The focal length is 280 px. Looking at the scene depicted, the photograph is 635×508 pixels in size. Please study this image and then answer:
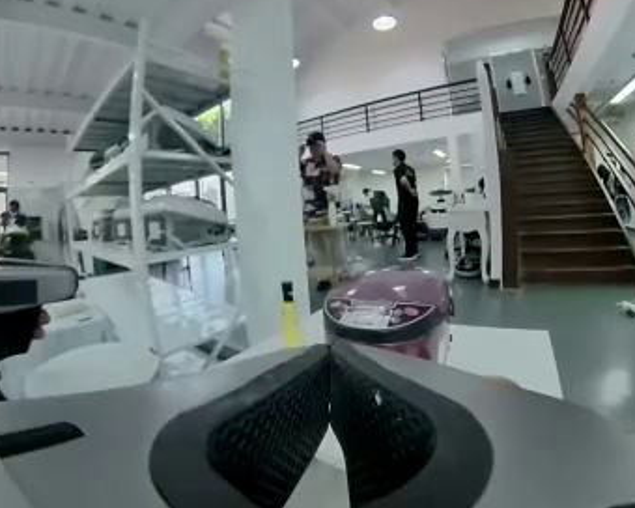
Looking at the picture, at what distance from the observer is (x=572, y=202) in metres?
2.599

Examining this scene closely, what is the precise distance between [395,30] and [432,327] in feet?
26.811

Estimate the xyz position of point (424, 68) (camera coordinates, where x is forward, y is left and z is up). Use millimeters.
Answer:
(5761, -2674, 4560)

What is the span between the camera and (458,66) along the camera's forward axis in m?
5.918

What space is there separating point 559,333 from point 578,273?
105.3 cm

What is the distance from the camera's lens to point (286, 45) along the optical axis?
3.856 ft

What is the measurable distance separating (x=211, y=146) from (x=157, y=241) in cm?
53.8

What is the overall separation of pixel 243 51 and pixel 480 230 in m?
2.569

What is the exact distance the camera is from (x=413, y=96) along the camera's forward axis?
6.050 metres

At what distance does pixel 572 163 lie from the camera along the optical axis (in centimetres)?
303.5

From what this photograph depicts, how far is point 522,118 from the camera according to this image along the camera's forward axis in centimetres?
456.0

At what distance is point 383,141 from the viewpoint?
6.550m

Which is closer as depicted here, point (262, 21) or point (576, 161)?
point (262, 21)

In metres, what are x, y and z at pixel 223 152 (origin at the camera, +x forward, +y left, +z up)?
(1.366, 0.497, 0.519)

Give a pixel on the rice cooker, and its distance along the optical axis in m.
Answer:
[387, 303], 0.512 m

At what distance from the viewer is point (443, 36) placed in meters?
5.229

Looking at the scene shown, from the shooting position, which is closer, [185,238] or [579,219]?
[185,238]
